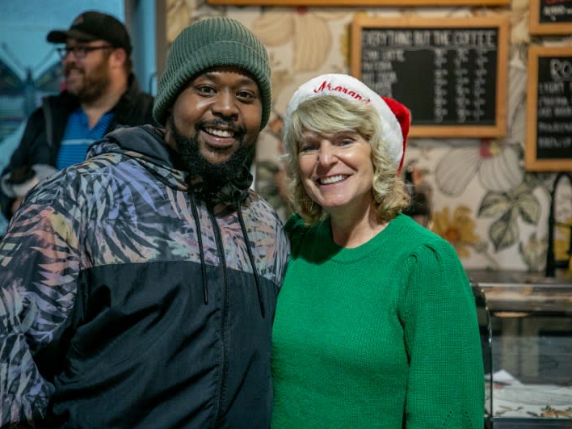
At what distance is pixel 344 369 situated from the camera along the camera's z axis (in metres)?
1.47

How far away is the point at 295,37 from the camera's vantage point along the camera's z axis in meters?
3.11

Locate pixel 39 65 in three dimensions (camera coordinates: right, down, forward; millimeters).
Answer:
(-2021, -1224, 5524)

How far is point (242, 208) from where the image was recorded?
1.65m

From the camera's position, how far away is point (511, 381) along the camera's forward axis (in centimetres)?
219

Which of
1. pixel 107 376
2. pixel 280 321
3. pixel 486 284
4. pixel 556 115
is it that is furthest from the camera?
pixel 556 115

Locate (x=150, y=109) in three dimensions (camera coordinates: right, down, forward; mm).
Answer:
(-575, -447, 2856)

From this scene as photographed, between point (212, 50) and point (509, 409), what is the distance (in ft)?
4.67

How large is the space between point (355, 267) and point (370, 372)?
0.84 feet

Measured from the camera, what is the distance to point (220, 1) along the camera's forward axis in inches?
121

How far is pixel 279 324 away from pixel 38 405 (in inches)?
21.9

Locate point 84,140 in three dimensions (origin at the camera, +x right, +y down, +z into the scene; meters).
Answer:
(-0.87, -0.32, 2.90)

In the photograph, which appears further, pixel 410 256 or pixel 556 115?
pixel 556 115

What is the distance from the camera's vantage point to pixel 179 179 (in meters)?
1.51

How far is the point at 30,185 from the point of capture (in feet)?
9.22

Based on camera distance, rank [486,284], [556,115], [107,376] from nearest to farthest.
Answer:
[107,376] < [486,284] < [556,115]

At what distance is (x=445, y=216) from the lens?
3.12 m

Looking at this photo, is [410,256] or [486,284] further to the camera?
[486,284]

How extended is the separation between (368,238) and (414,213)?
1332 millimetres

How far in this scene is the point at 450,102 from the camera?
307cm

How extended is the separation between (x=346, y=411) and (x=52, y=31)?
7.20 feet

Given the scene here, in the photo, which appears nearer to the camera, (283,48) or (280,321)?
(280,321)

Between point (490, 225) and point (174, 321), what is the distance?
210cm
